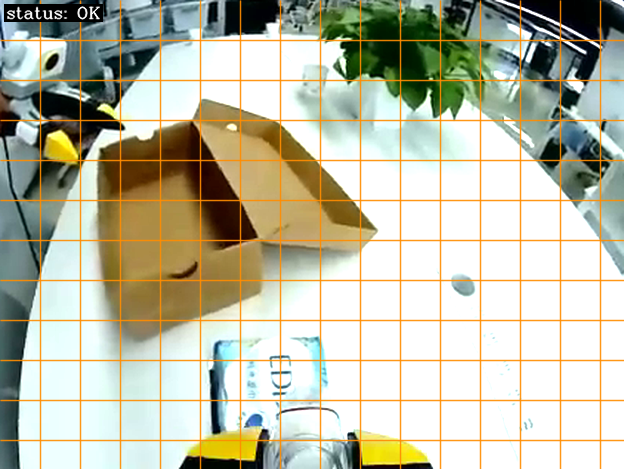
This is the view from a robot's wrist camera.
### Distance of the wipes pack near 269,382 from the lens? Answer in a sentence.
It's 8.7 in away.

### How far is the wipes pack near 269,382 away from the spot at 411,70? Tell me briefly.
23.0 in or so.

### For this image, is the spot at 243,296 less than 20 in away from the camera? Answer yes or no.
yes

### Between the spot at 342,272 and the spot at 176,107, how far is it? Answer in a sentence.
I get 23.7 in.

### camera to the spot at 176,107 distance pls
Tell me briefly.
Close to 26.8 in.

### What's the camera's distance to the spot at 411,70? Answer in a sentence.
That's 20.9 in.

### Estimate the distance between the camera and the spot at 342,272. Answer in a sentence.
That's 15.2 in.

